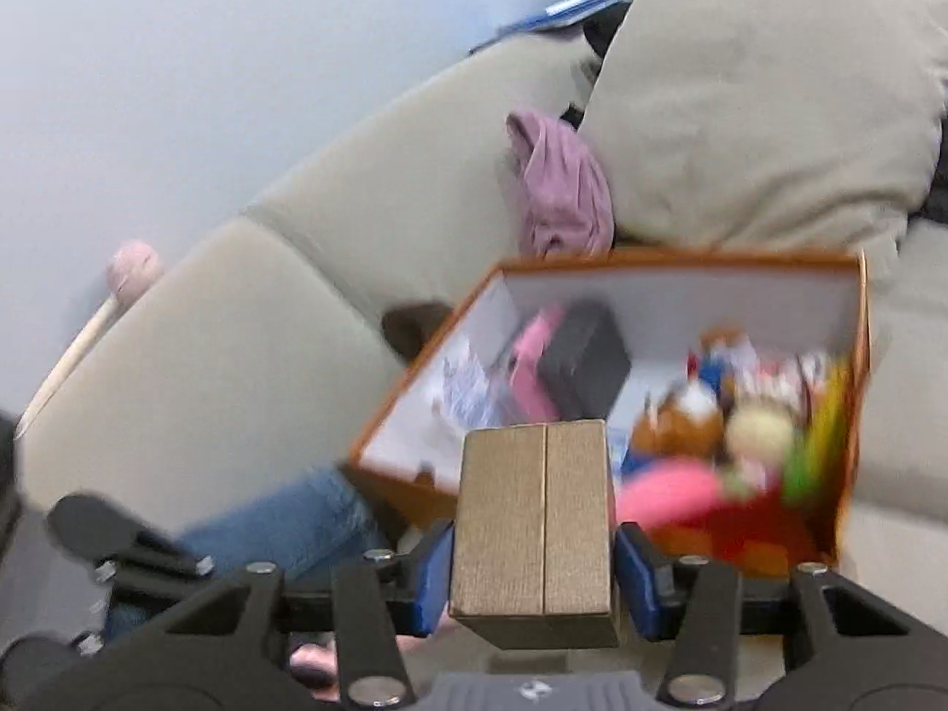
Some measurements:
To reach the small brown box located at column 533, row 519, which is stationary, would the pink cloth located at column 566, row 188 move closer to the camera or farther from the camera?

closer

With the dark case located at column 582, row 372 as the goal, is the required motion of the orange box located at column 795, row 303 to the left or to the right in the image?

left

When the orange box located at column 795, row 303 is moved to the pink cloth located at column 566, row 188, does it go right or left in the photo?

left

does moving the small brown box located at column 533, row 519 to the cushion located at column 775, row 110 mean bringing it closer to the camera or farther from the camera?

farther

If the robot picked up the small brown box located at column 533, row 519, which horizontal direction would it need to carry it to reach the cushion located at column 775, row 110?

right

